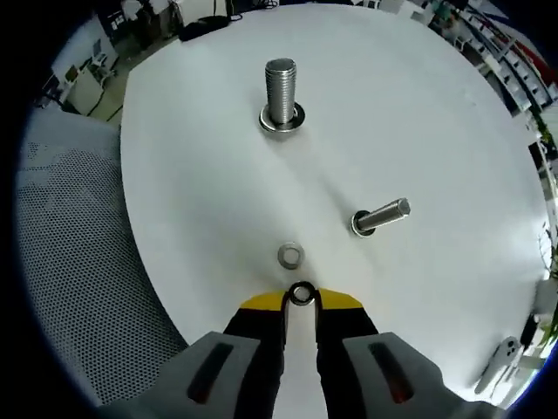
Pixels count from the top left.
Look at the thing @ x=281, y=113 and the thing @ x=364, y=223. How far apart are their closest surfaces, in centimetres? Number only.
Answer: 8
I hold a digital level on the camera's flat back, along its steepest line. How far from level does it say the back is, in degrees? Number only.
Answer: 13
